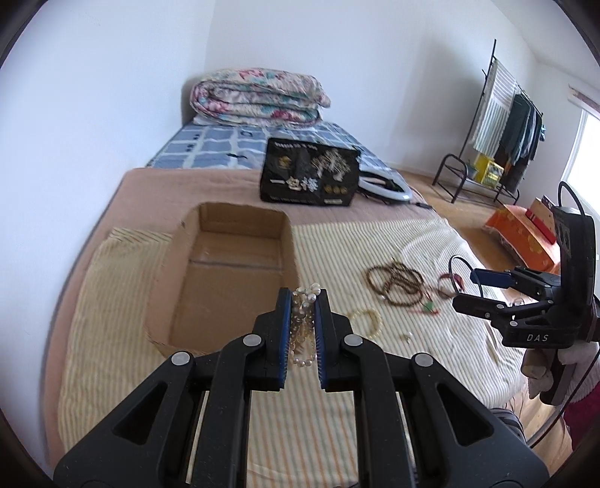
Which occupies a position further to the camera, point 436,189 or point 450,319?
point 436,189

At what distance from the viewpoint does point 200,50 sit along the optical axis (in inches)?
37.96

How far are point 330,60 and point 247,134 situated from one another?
0.985m

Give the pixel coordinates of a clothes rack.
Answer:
(502, 123)

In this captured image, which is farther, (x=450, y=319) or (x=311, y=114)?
(x=311, y=114)

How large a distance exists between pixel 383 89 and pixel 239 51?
114.5 cm

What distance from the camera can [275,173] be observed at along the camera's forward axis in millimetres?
501

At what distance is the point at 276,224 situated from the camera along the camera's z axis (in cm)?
41.3

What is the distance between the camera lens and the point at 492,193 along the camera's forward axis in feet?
7.592

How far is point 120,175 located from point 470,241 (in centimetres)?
187.8

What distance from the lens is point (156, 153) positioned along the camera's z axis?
28.06 inches

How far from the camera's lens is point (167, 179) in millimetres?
526

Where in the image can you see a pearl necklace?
[305, 323]

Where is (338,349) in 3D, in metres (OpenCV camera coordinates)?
(0.013, 0.039, 0.073)

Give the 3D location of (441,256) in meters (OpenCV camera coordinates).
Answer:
(0.351, 0.048, 0.500)

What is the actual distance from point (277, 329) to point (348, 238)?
1.354 ft

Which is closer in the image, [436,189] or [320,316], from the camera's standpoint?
[320,316]

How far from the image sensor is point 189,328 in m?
0.259

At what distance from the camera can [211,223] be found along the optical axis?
15.68 inches
